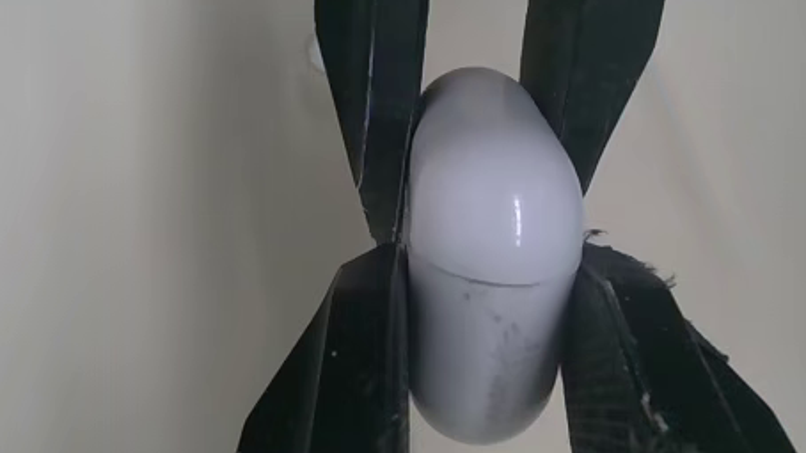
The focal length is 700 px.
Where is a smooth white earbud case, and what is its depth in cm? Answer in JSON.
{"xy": [487, 313], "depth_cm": 7.5}
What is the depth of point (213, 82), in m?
0.21
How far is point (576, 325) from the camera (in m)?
0.08
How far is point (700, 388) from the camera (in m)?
0.07
